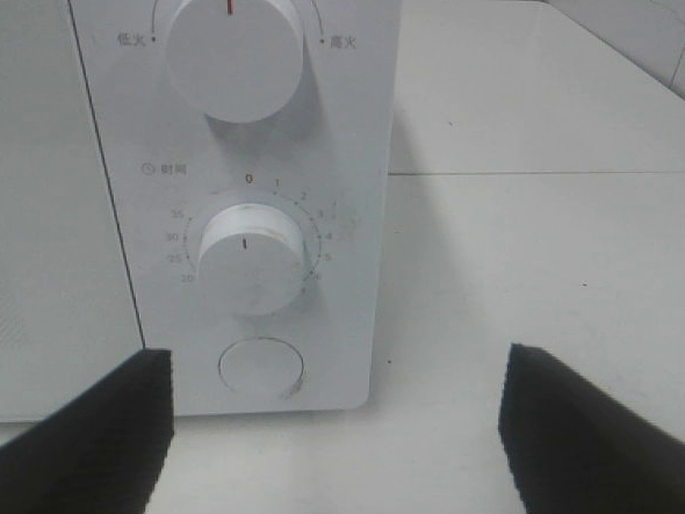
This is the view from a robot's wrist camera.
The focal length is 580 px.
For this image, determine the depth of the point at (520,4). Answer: 989 millimeters, roughly.
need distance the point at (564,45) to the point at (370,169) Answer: Approximately 728 millimeters.
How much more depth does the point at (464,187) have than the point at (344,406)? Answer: The point at (464,187) is 208 millimeters farther back.
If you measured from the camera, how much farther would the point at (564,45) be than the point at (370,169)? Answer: It's 609 millimeters deeper.
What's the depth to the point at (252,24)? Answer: I'd say 151 millimeters.
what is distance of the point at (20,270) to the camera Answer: Around 214 millimeters.
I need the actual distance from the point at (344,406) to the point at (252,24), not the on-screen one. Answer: roughly 180 millimeters
